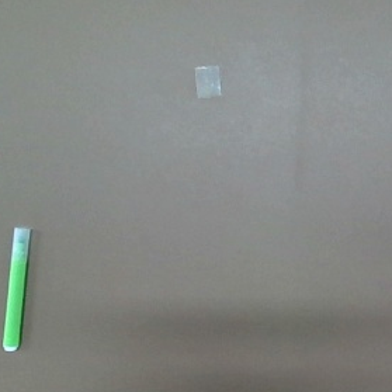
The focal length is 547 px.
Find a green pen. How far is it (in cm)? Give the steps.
Location: (17, 290)
Endpoints: (11, 352), (23, 227)
Size in the image = sqrt((23 - 11)^2 + (352 - 227)^2) = 126 px
Actual size: about 13.5 cm
Distance from the camera = focal length * actual size / size in the image = 547 * 13.5 / 126 = 58.6 cm
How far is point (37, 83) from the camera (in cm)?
54.3
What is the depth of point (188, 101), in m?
0.545
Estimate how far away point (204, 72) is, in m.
0.540
